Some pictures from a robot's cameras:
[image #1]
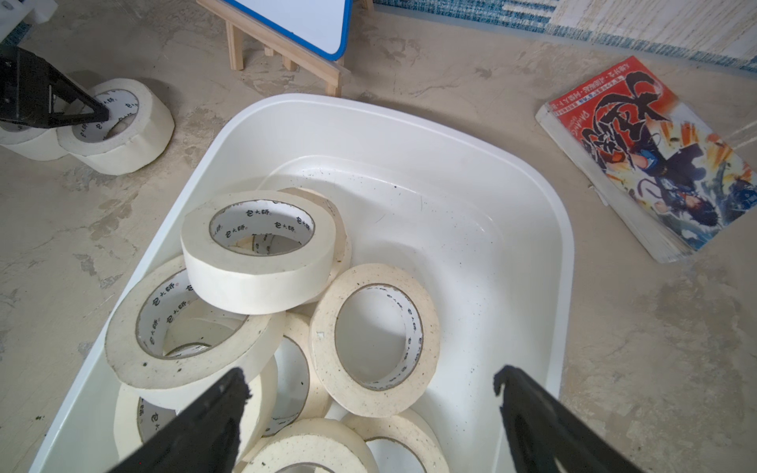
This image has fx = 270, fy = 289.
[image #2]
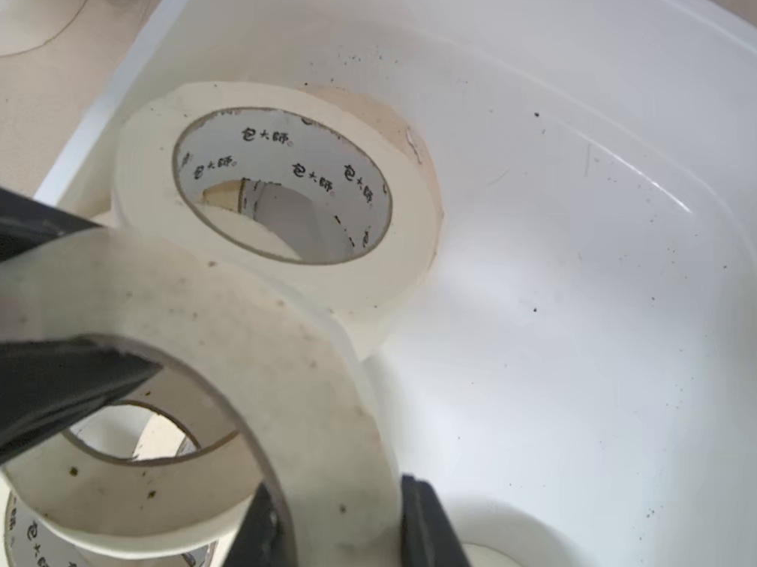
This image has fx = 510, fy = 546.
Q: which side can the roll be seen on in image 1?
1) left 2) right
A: 1
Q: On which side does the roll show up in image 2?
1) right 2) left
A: 2
